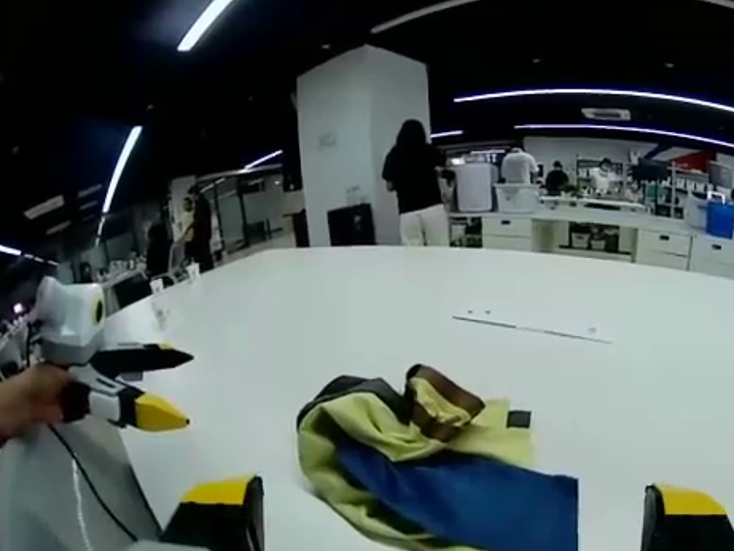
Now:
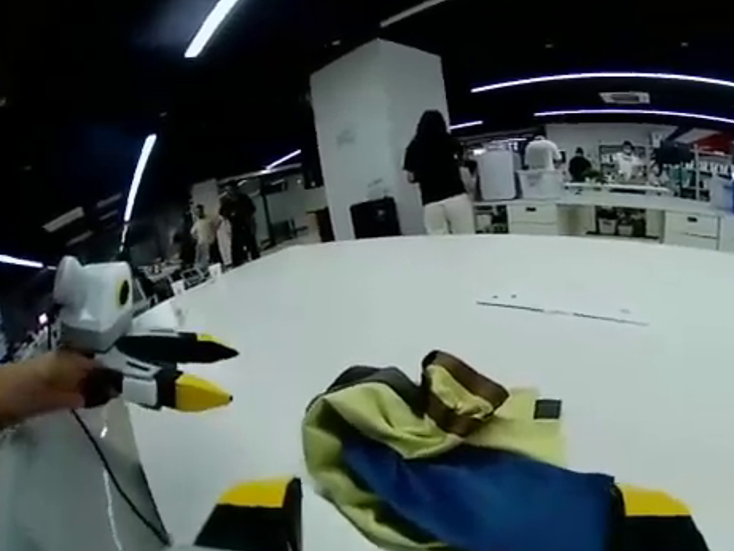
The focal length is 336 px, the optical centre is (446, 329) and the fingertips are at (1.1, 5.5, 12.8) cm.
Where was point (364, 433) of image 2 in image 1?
[355, 438]
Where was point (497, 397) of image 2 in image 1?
[474, 407]
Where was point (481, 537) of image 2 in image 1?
[462, 529]
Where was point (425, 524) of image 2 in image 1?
[414, 518]
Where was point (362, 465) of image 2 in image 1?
[356, 467]
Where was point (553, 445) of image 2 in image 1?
[523, 450]
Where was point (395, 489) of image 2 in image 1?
[386, 488]
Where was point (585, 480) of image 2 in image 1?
[551, 481]
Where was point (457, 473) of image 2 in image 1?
[438, 474]
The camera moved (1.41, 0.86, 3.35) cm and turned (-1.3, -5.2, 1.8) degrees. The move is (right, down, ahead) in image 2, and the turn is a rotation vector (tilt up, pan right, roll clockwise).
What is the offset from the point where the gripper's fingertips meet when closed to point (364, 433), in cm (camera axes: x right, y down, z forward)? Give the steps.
In image 1: (355, 438)
Lens distortion: too large to triangulate
Estimated depth ≈ 25.8 cm
Right of the camera ≈ -6.6 cm
Down from the camera ≈ 8.5 cm
From the fingertips = (right, down, depth) - fingertips = (-6.6, 8.5, 25.8) - (1.1, 5.5, 12.8) = (-7.7, 3.0, 13.0) cm
Between the fingers? no
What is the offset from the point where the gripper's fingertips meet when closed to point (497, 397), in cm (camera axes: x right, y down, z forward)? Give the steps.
In image 1: (474, 407)
Lens distortion: small
Corrected for the turn = (474, 407) rotated by (1.3, 5.2, -1.8) degrees = (507, 398)
Parallax in x = 507 - 497 = 10 px
Pixels from centre = 507 - 446 = 61 px
Depth = (focal length × move right - pixels from centre × move ahead) / parallax = (336 × 1.41 - 61 × 3.35) / 10 = (473.76 - 204.35) / 10 = 269.41 / 10 = 26.9 cm
Right of the camera ≈ 4.2 cm
Down from the camera ≈ 5.6 cm
From the fingertips = (right, down, depth) - fingertips = (4.2, 5.6, 26.9) - (1.1, 5.5, 12.8) = (3.1, 0.1, 14.1) cm
Between the fingers? no
